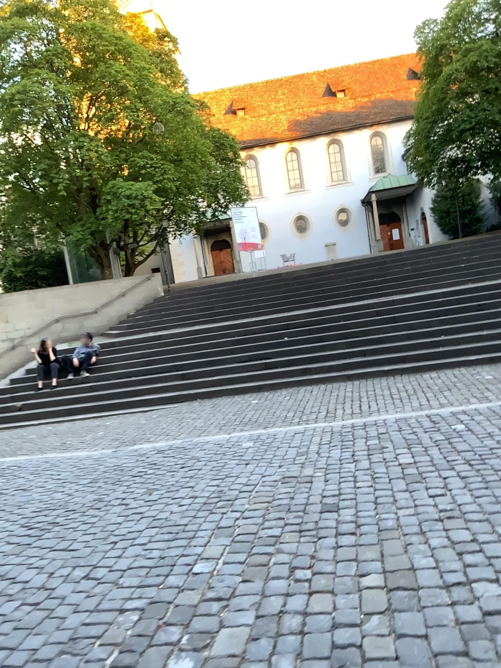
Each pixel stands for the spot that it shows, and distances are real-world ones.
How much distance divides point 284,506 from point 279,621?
1.47 m

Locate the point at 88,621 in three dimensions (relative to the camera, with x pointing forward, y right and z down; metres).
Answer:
(2.77, -0.80, 1.46)

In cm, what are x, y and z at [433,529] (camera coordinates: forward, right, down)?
(318, 105, 116)

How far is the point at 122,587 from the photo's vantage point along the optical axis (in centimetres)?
307

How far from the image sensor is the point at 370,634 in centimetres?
228

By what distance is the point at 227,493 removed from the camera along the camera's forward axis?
176 inches

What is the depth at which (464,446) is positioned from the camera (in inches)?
187

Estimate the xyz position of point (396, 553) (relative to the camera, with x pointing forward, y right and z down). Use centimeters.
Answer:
(296, 78, 120)

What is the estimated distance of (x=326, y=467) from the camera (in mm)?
4773

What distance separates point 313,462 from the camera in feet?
16.4

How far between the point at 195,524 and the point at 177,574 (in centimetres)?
74

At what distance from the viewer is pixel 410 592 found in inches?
101

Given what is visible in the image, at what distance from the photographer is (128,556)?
3.49m

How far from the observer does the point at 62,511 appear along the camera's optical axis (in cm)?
469
